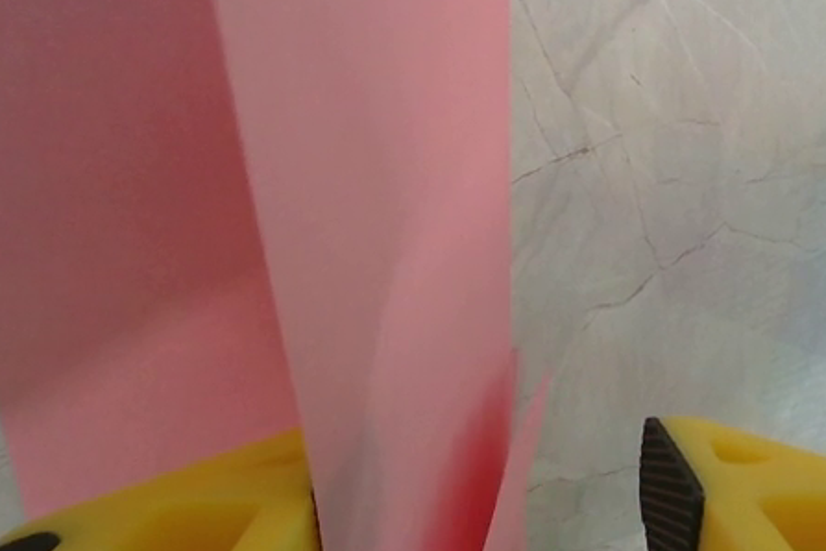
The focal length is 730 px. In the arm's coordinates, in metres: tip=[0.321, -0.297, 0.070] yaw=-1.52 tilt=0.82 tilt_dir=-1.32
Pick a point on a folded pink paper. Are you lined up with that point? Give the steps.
Folded pink paper: at (364, 195)
Where the gripper would land if it went straight down: (296, 321)
Error right in the image ~ 0.014 m
Error up in the image ~ 0.020 m
Image right, in the arm's axes = (cos(yaw), sin(yaw)) = (cos(-1.52), sin(-1.52)) = (0.051, -0.999)
Image up, in the arm's axes = (-sin(yaw), cos(yaw)) = (0.999, 0.051)
Move = error right * image right + error up * image up = 0.014 * (0.051, -0.999) + 0.020 * (0.999, 0.051) = (0.021, -0.013) m
Goal = tip + move = (0.321, -0.297) + (0.021, -0.013) = (0.342, -0.310) m
Distance to move = sqrt(0.021**2 + (-0.013)**2) = 0.025 m
Lined up (within 0.02 m)? 0.025 >= 0.02, so no
